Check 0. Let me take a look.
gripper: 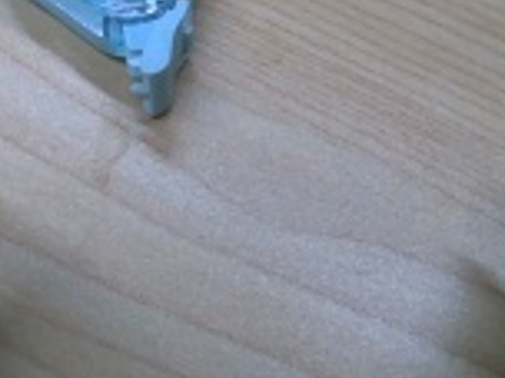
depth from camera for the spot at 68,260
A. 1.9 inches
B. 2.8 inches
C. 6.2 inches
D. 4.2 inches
D.

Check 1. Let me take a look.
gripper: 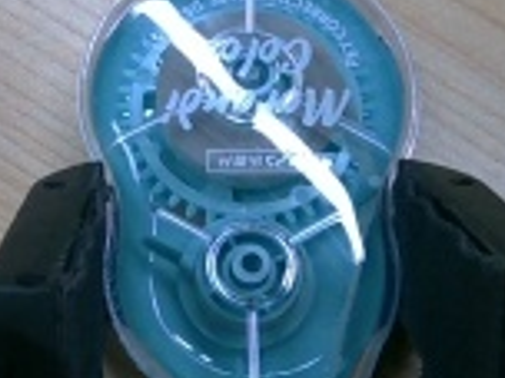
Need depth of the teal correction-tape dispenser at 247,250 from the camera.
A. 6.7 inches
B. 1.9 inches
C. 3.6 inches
C.

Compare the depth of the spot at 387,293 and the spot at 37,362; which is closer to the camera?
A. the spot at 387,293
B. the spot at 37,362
B.

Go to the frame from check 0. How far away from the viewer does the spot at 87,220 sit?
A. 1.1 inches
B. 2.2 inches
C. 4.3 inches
C.

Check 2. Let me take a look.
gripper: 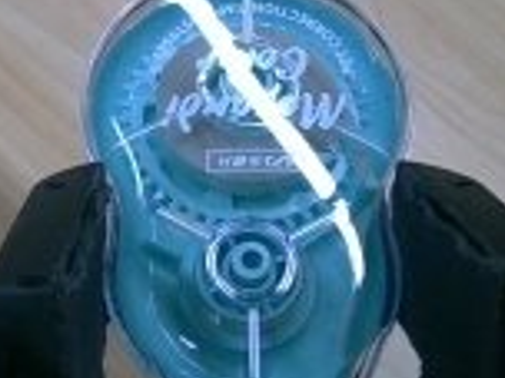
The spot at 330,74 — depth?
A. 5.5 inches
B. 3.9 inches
B.

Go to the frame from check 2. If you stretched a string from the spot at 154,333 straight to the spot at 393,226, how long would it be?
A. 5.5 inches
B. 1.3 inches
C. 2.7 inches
B.

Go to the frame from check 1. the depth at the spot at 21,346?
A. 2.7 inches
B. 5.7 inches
A.

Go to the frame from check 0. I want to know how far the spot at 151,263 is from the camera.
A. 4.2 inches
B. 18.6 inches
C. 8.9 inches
A.

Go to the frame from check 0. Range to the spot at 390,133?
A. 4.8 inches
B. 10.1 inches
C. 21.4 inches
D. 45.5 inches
A.

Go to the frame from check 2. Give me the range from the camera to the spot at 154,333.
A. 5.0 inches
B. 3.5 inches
B.

